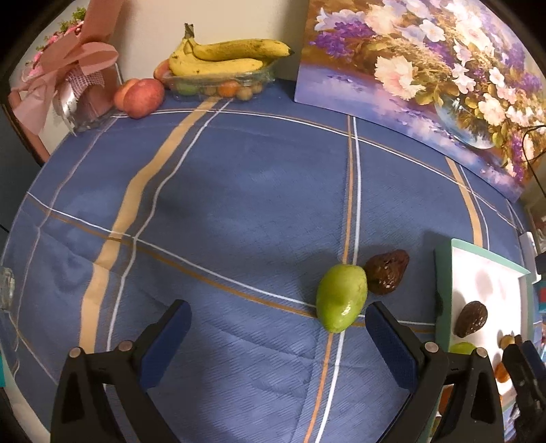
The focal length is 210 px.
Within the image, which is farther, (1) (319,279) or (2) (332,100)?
(2) (332,100)

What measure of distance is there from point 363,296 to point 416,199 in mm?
162

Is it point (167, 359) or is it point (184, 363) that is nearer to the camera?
point (167, 359)

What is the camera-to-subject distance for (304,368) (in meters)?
0.140

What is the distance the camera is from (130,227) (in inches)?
6.95

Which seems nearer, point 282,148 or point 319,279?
point 319,279

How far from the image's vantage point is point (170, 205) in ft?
0.618

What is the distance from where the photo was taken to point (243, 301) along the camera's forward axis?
15.9cm

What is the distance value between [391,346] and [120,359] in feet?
0.365

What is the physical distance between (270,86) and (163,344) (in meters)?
0.404

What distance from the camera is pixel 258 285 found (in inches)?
6.50

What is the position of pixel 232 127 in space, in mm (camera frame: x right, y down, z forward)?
(-56, -146, 243)

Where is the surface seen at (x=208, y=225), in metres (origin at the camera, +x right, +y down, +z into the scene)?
(-0.061, -0.013, 0.183)

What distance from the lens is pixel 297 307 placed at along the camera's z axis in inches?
6.29

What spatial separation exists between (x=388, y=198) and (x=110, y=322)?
12.40 inches

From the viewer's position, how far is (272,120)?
25.5 cm

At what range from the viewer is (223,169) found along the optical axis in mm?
210

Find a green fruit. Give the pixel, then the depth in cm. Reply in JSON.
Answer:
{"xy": [341, 297], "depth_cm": 13.4}
